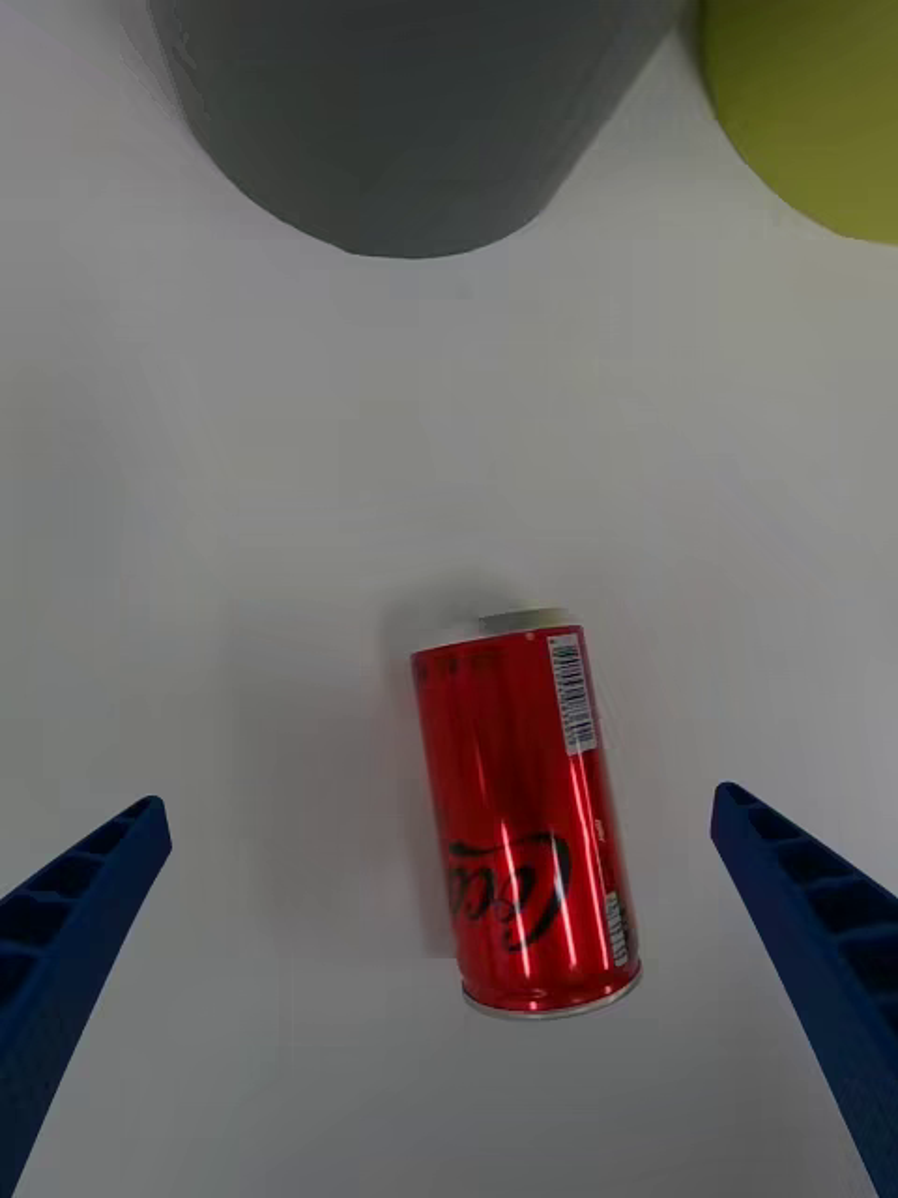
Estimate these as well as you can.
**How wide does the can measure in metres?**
0.05 m

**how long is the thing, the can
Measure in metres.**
0.10 m

